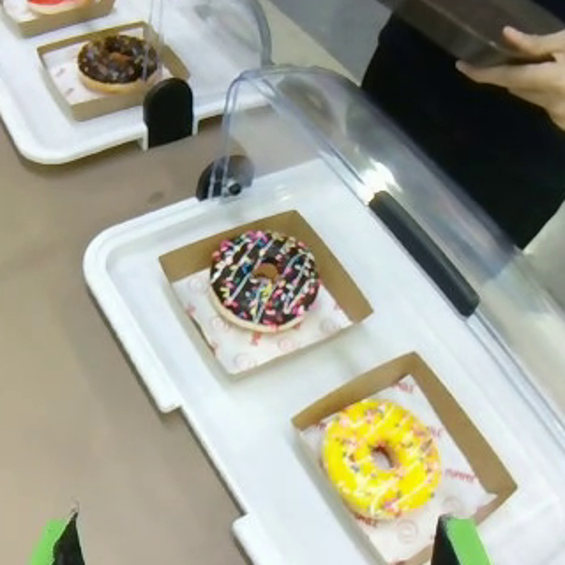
Suppose I flip the picture like a mirror. Where does the yellow donut near (382, 488) land relative to the chocolate donut near (265, 272): left or right?
left
Which way, right or left, should the view swing so the shot moves off the chocolate donut near (265, 272) and onto the yellow donut near (382, 488)?
right
